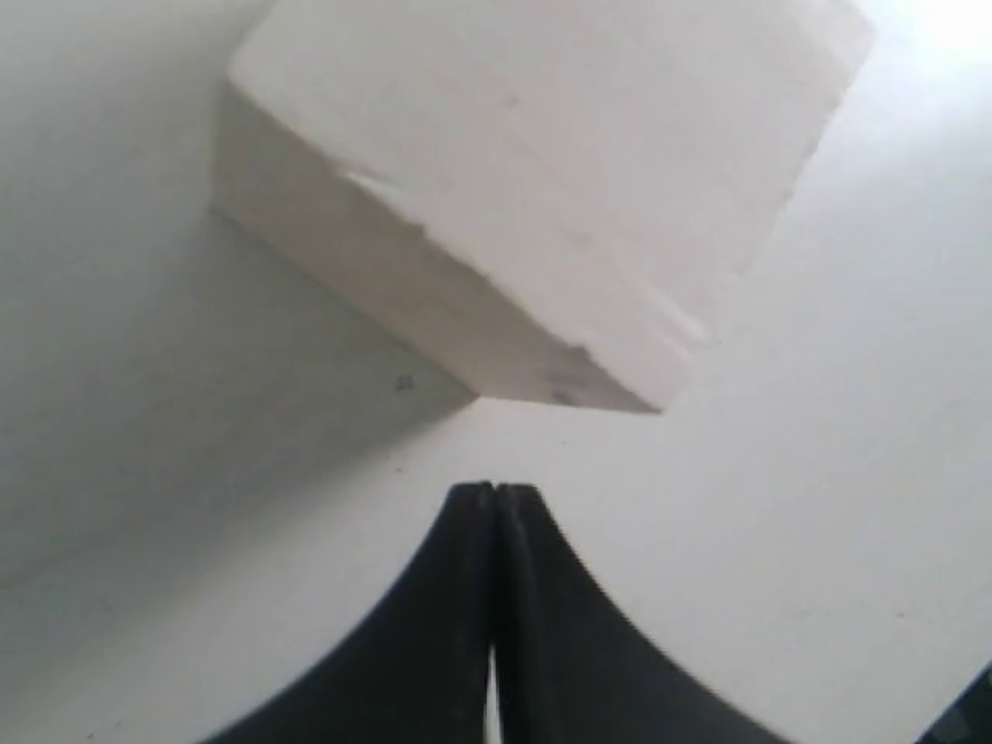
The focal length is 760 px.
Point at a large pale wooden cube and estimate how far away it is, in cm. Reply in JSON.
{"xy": [538, 185], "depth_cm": 11.0}
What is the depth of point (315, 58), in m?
0.10
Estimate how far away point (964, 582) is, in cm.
25.1
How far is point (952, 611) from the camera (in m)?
0.25
